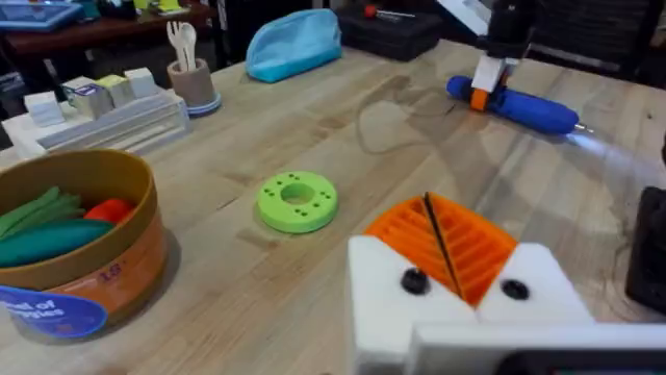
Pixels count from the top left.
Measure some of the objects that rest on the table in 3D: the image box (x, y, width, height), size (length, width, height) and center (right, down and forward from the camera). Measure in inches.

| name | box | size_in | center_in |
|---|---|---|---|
| green plastic disc | [257, 172, 80, 61] | [3.3, 3.1, 0.8] | [-1.5, 0.8, 16.5] |

